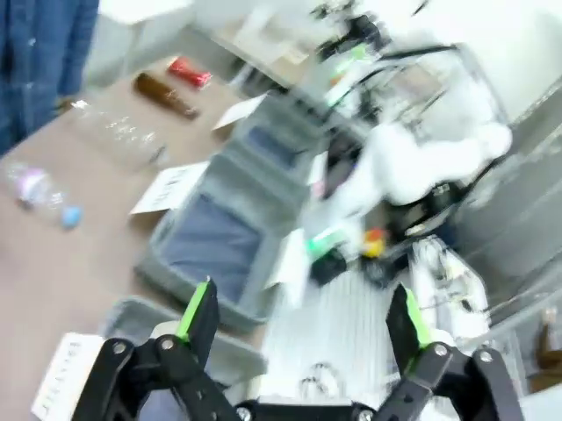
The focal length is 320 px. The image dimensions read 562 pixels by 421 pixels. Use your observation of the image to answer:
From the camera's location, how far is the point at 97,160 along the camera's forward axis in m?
0.58

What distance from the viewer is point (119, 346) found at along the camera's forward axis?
0.283 feet

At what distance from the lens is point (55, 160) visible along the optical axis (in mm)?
521

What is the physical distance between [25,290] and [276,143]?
0.76m

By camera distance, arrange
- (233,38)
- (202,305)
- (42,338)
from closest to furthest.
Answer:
1. (202,305)
2. (42,338)
3. (233,38)

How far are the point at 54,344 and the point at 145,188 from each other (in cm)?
38.2

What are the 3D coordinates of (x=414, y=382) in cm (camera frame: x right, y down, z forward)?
(3.6, 4.4, 7.7)

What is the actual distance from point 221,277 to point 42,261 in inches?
12.61

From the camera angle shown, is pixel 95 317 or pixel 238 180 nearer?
pixel 95 317

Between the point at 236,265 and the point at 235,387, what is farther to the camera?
the point at 236,265

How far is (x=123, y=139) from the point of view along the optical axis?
0.66 m

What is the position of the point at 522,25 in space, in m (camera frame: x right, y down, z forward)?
(2.145, -1.827, 1.869)

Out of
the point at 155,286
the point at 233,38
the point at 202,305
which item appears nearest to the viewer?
the point at 202,305

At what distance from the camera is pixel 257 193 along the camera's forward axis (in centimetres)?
68.9

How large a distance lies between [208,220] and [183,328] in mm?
519

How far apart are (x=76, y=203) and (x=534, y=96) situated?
358.8 centimetres

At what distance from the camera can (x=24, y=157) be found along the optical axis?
18.87 inches

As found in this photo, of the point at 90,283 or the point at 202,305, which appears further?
the point at 90,283

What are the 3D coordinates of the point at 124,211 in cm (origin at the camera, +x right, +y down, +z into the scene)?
(-32.1, -2.8, 56.7)

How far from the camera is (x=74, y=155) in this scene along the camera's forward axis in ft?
1.82

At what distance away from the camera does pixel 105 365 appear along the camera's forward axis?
78 millimetres

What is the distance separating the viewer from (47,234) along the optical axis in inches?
17.33

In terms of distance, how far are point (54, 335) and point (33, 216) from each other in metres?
0.23
